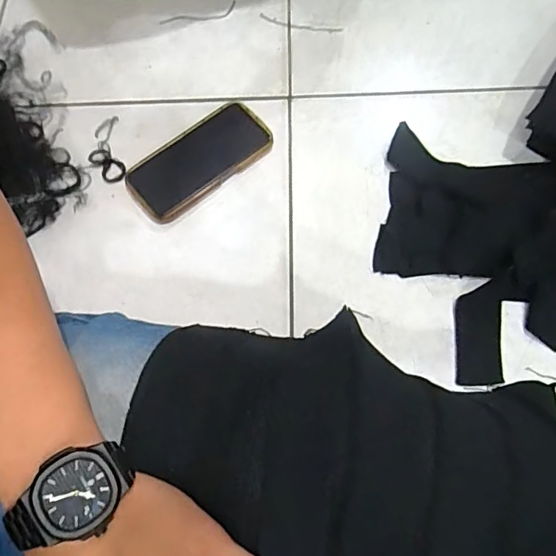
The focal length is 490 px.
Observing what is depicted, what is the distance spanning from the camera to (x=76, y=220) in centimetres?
55.4

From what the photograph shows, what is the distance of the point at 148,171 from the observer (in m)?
0.561

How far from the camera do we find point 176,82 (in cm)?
61.1

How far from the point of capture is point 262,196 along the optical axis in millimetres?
556

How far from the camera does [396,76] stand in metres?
0.604

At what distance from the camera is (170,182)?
0.557 meters

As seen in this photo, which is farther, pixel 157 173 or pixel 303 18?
pixel 303 18

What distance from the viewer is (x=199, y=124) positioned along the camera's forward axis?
582 mm

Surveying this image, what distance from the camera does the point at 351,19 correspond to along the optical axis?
0.634 meters

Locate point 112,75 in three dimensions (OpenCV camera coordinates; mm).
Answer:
(-211, -259, 624)

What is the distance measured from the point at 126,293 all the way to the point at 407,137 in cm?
35.9

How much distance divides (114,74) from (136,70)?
2.8cm

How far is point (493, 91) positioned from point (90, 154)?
1.591ft

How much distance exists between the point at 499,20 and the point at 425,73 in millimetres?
123

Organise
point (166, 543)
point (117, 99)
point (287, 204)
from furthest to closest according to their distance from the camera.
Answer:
point (117, 99), point (287, 204), point (166, 543)

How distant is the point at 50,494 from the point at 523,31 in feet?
2.279

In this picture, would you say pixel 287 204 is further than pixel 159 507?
Yes

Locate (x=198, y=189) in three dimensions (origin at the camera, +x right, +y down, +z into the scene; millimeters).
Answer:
(-90, -101, 557)

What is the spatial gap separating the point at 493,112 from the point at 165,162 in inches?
15.29

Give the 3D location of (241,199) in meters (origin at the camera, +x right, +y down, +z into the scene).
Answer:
(-0.041, -0.089, 0.556)

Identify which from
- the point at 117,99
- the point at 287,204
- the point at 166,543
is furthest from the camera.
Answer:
the point at 117,99

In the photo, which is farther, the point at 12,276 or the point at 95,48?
the point at 95,48

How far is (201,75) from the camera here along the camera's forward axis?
0.612m
